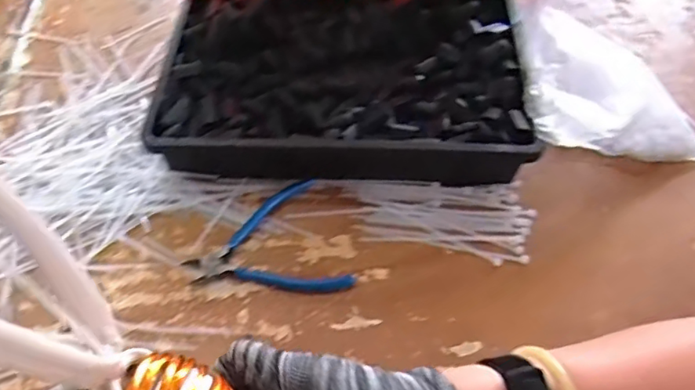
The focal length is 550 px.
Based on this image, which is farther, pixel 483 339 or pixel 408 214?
pixel 408 214

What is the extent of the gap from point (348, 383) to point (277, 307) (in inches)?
8.22

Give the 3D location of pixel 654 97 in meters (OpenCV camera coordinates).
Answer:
(0.301, -0.093, 0.587)

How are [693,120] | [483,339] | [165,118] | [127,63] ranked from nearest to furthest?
[483,339], [165,118], [693,120], [127,63]

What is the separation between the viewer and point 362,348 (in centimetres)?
45.3

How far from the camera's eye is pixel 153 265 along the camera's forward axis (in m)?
0.499

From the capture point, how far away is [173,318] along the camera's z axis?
0.465m

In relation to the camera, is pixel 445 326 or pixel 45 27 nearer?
pixel 445 326

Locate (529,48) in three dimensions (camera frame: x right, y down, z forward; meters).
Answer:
(0.172, -0.137, 0.563)

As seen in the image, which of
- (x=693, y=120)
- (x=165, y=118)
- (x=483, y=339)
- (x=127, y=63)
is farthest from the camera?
(x=127, y=63)

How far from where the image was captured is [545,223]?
1.742ft

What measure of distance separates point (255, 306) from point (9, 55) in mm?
483

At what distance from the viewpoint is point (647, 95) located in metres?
0.585

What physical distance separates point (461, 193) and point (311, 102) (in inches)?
7.00

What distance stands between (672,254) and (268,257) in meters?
0.363

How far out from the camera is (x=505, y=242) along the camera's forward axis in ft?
1.697

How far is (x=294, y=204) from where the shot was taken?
1.779ft

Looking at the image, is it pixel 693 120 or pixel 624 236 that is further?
pixel 693 120

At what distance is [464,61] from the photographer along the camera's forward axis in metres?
0.606

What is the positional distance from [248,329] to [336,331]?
7.6cm

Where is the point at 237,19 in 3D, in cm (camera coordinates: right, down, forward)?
(-11.6, -17.8, 58.4)

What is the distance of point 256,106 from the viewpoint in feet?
1.855

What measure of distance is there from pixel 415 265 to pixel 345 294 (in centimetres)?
7.1
